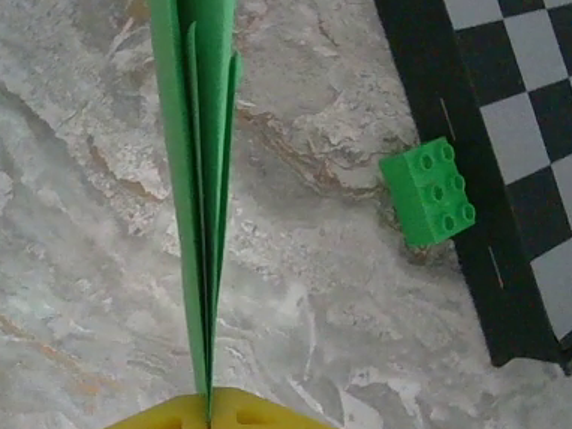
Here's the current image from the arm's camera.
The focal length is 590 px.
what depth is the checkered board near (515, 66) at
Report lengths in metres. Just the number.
0.299
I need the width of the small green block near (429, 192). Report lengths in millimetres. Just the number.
37
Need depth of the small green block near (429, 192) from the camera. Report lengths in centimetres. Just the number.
28.5
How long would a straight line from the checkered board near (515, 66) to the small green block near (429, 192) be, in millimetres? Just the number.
84
